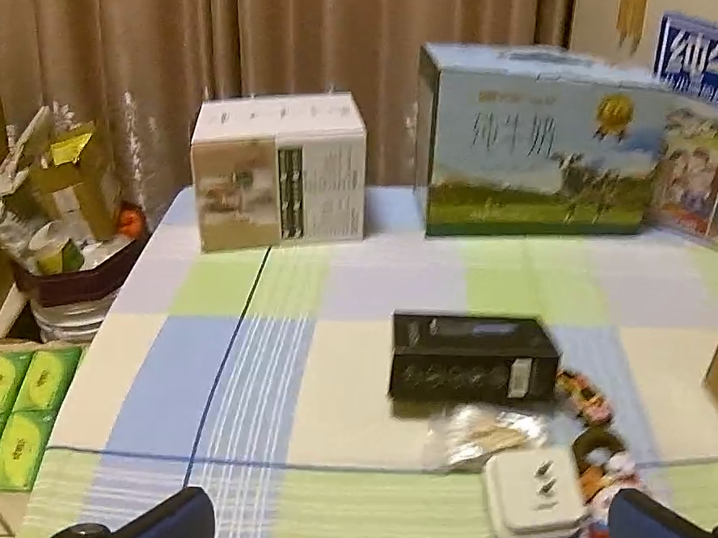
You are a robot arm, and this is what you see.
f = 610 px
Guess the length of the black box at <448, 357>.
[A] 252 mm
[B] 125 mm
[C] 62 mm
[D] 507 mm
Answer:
B
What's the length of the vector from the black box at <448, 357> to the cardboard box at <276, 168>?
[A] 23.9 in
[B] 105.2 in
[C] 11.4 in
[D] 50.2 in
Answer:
C
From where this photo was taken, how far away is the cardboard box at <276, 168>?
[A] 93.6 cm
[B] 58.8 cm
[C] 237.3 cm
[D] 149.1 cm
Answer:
B
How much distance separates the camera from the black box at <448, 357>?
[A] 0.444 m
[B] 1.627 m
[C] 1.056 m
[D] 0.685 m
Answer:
A
